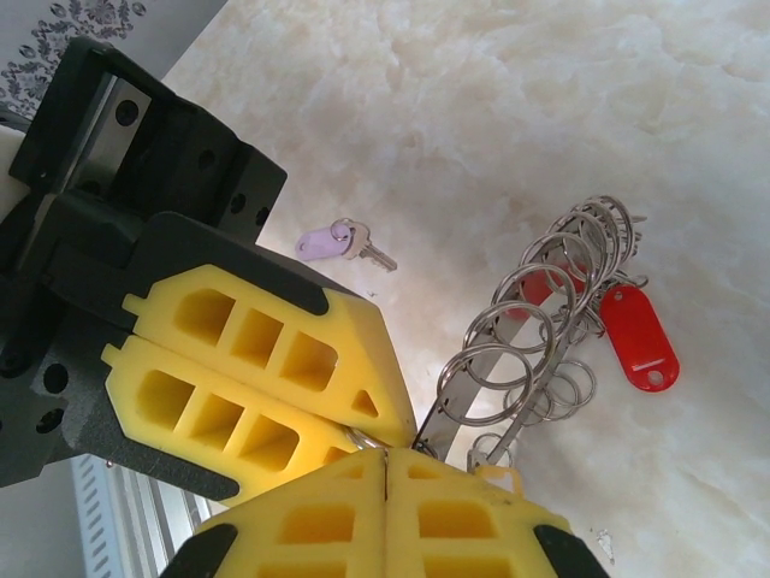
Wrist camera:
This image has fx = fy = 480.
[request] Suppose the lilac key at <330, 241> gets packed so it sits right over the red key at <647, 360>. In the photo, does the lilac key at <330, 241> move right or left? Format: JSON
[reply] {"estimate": "right"}
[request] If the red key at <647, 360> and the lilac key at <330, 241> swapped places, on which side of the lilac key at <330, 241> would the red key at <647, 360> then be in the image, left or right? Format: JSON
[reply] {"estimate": "left"}
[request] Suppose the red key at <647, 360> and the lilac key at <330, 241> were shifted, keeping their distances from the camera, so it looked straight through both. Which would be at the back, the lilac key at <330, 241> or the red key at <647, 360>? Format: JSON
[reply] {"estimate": "the lilac key"}
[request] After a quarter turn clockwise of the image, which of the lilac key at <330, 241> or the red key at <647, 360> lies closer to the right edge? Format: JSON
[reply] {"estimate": "the lilac key"}
